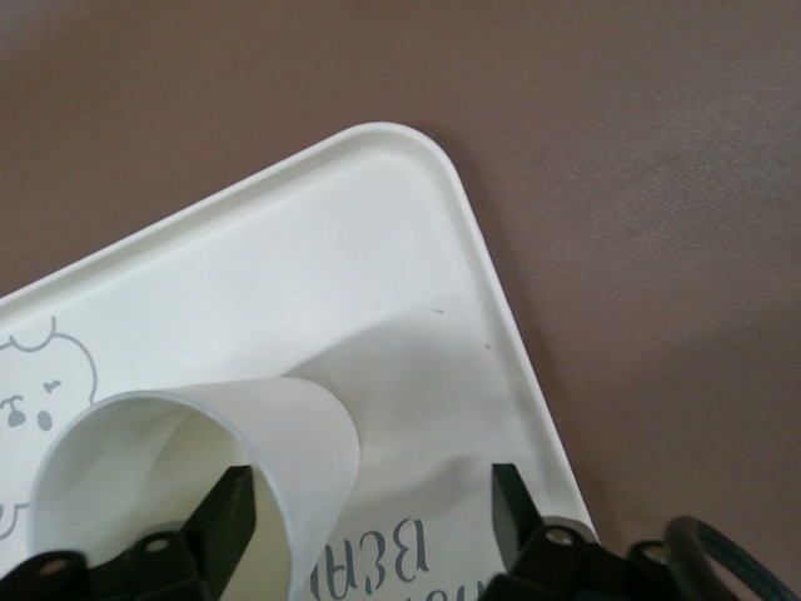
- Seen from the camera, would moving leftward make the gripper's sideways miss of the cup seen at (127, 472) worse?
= no
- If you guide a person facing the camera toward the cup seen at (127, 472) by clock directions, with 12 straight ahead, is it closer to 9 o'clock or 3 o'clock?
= 3 o'clock
